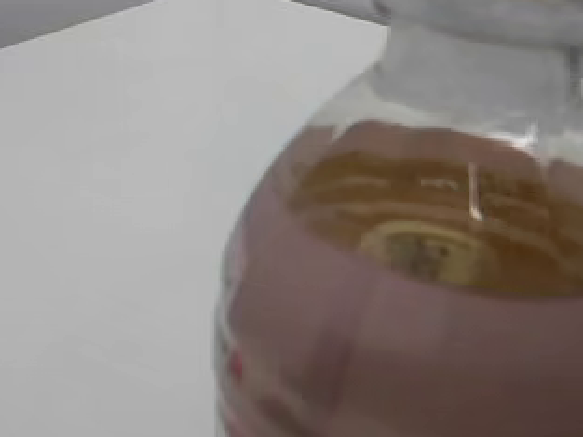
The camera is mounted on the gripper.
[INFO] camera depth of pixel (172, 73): 61.4 cm
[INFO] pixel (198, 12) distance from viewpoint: 73.8 cm
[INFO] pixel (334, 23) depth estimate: 74.3 cm
